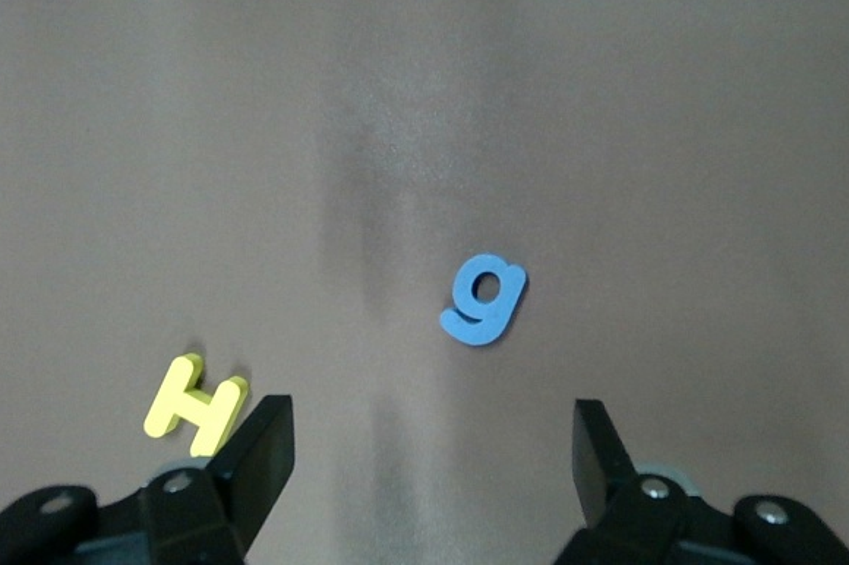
(1) Which way is the small blue letter at (479, 322) from the fingertips, left or right, and how far?
Solution: Probably 0.014m right.
(2) how far ahead along the gripper direction is the small blue letter at (479, 322)
Solution: It's 0.042m.
(3) Find how much the small blue letter at (479, 322) is above or below the end effector axis, per the wrist camera.
Solution: I'd say 0.022m up.
